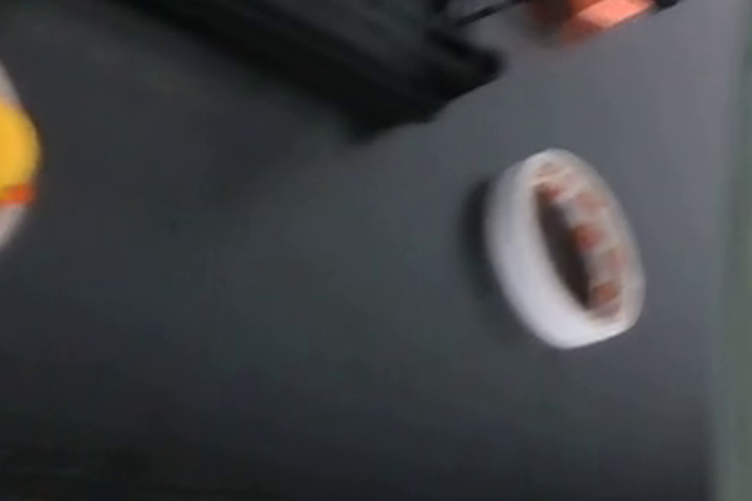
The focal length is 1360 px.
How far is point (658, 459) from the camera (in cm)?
67.9
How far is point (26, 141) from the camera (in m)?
0.40
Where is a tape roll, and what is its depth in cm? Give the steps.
Position in the image: (560, 241)
Opposite edges: (518, 163), (606, 338)
Apparent size = √((606 - 518)² + (338 - 163)²) = 196 px
Physical size ≈ 9.4 cm
Depth = focal length · physical size / apparent size = 1360 · 9.4 / 196 = 65.2 cm
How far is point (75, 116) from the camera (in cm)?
45.9
